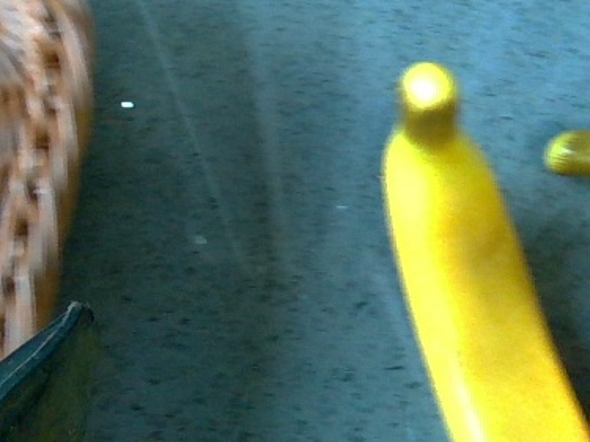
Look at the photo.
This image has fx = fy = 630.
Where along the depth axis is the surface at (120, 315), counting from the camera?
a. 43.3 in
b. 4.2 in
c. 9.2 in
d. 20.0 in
c

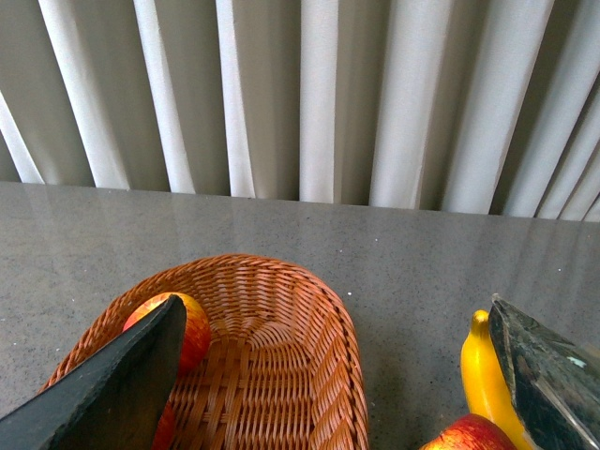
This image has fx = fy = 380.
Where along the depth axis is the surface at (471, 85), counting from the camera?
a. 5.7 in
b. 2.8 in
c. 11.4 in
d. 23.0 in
d

